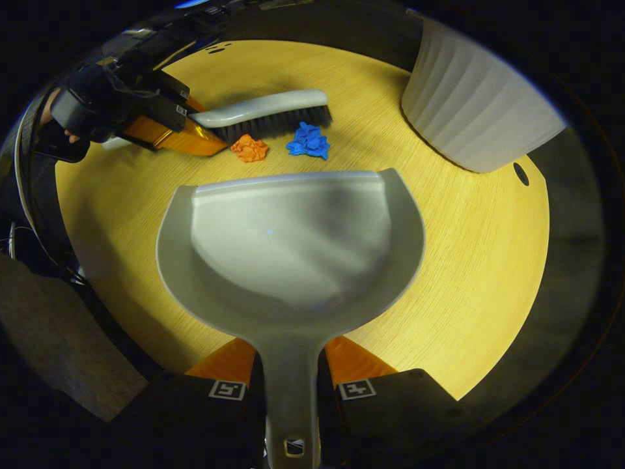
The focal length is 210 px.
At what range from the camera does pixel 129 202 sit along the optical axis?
0.21 m

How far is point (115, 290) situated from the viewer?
18.7 cm

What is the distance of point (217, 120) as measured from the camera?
173 mm

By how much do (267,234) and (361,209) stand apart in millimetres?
89

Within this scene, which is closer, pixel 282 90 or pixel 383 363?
pixel 383 363

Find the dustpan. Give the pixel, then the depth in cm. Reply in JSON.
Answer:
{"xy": [288, 241], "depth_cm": 18.1}

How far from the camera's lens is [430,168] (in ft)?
0.78

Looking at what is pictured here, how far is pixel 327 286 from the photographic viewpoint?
0.549 feet

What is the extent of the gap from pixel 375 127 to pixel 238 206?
0.22 meters

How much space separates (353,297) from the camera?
0.16m

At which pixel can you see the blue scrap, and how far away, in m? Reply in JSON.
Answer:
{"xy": [309, 141], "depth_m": 0.223}

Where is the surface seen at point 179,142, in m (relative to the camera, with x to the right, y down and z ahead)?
(-0.129, -0.106, 0.157)

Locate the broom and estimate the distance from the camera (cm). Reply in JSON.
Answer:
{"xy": [268, 114], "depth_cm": 19.2}

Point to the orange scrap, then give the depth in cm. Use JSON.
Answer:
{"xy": [249, 148], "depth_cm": 21.7}

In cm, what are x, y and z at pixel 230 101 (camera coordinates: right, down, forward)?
(-12.1, -24.3, 24.9)

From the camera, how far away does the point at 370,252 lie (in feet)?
0.58

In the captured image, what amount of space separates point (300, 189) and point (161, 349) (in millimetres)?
283

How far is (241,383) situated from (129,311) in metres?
0.25

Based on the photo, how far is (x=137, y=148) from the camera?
22.9 cm

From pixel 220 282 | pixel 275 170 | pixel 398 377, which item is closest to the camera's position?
pixel 398 377

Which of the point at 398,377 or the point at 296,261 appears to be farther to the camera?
the point at 296,261

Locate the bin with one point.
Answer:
[477, 111]
